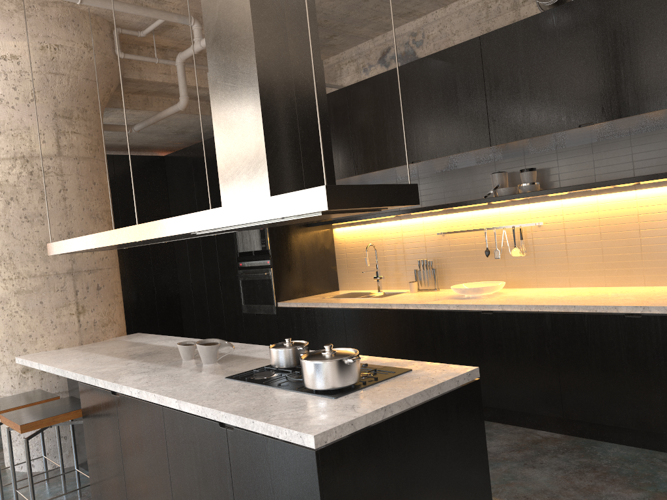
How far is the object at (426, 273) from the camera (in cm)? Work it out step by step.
Opposite edges: (426, 259), (426, 290)
True size ≈ 32.8 cm
Size in the image = 290 - 259 = 31 px
Focal length ≈ 580 px
Depth = focal length × true size / size in the image = 580 × 32.8 / 31 = 613.7 cm
